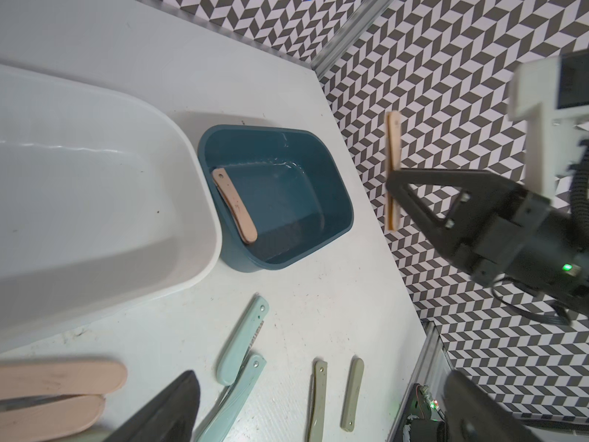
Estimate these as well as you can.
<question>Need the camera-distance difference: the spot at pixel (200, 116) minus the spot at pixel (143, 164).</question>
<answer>8.7 centimeters</answer>
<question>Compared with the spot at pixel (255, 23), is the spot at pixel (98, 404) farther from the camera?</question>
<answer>no</answer>
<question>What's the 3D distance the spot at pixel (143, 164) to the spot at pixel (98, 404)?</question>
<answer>20.7 centimeters</answer>
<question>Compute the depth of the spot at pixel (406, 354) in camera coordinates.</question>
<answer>51.7 centimeters</answer>
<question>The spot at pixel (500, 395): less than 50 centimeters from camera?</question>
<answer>no</answer>
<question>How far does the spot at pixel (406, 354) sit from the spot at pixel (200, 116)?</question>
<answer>57.9 centimeters</answer>
